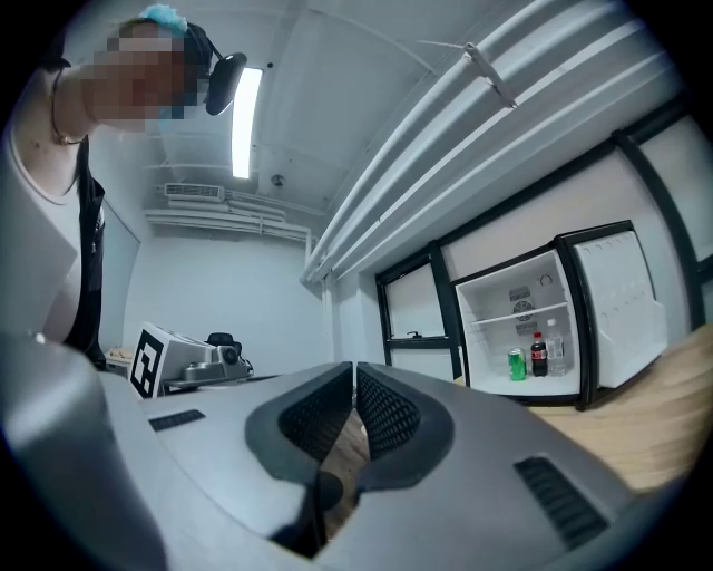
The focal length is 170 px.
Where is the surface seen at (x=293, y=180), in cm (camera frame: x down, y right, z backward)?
(-156.0, -98.3, -226.3)

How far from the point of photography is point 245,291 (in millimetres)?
2161

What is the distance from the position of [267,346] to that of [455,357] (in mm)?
2205

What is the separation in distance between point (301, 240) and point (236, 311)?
149.3 cm

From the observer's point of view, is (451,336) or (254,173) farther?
(254,173)

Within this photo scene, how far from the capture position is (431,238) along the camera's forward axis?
138.5 centimetres

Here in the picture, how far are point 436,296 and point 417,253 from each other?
0.47m

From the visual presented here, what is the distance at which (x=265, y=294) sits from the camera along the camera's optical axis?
229.5 cm

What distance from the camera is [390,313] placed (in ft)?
6.51

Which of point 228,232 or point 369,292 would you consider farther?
point 228,232

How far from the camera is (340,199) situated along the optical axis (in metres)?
2.50

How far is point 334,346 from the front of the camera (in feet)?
7.30

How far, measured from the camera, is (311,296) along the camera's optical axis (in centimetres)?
265.7

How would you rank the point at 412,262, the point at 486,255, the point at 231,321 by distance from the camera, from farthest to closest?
the point at 231,321
the point at 412,262
the point at 486,255

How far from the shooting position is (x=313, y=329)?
2468 millimetres

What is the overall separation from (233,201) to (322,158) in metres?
1.48

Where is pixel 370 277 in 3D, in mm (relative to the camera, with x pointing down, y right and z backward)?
(-58, 166, -2156)

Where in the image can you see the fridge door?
[624,300]
